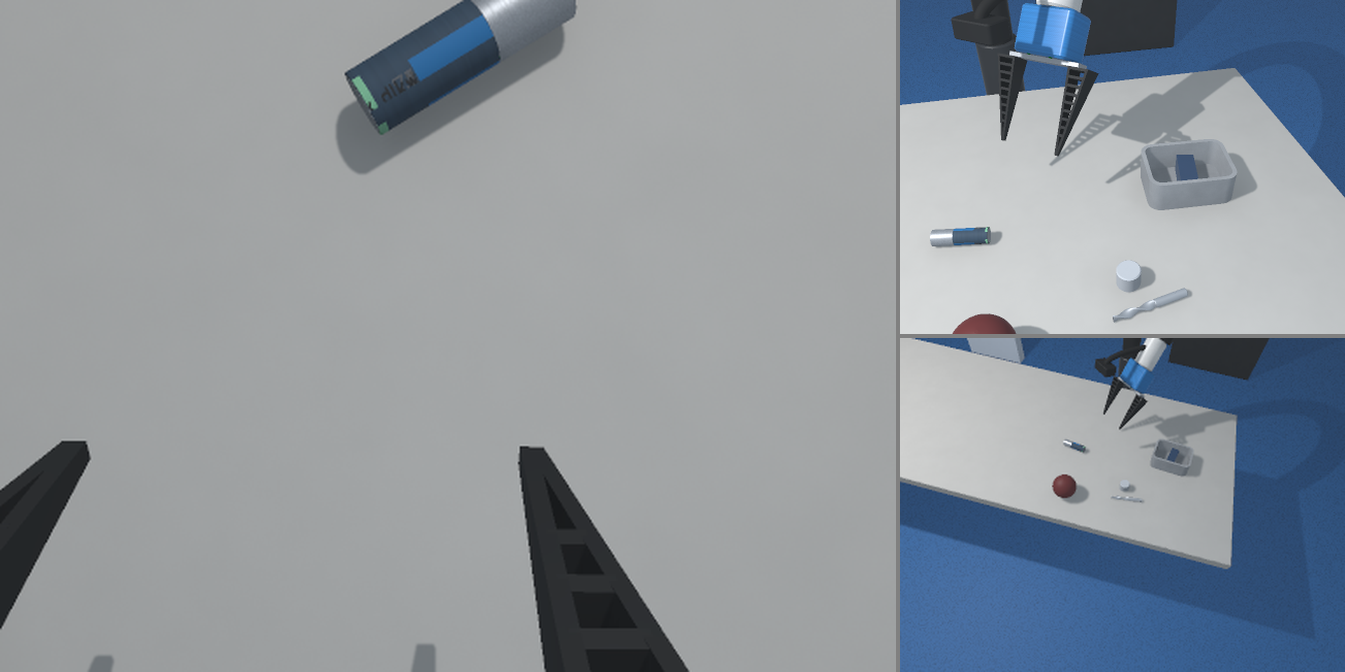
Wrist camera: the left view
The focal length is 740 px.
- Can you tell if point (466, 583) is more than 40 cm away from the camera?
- No.
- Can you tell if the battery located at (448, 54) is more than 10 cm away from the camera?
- Yes.
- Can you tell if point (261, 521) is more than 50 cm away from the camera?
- No.
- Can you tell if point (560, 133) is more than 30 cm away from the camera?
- No.
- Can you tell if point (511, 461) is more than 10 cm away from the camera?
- Yes.
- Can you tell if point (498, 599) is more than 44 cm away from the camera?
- No.
